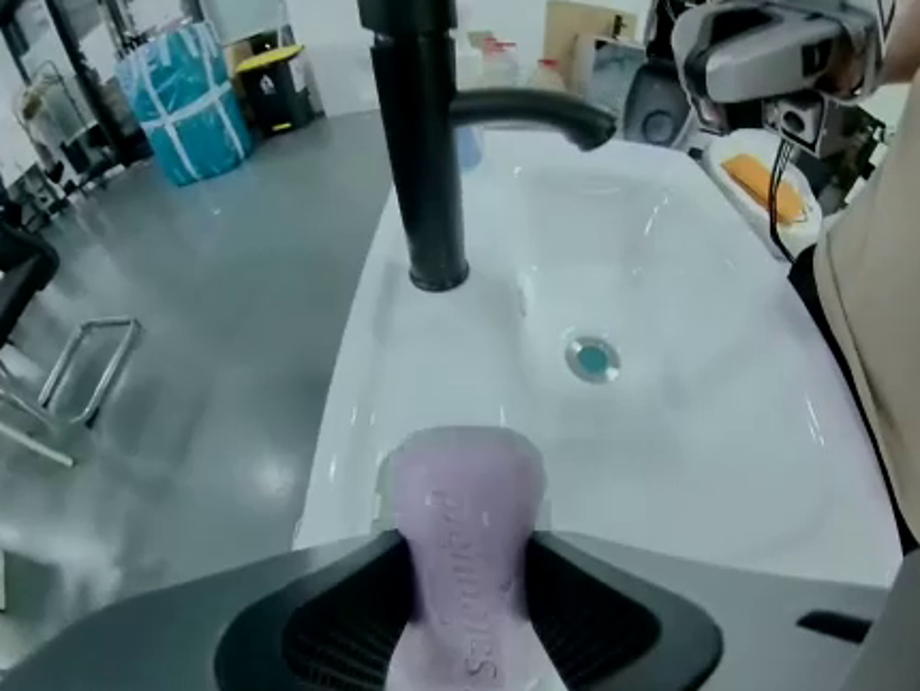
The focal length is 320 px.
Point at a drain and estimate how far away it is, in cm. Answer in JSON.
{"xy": [593, 356], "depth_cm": 30.9}
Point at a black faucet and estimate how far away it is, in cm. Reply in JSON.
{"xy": [424, 118], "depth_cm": 12.9}
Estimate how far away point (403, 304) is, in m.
0.210
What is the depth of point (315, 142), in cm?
162.9
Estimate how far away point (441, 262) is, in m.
0.205
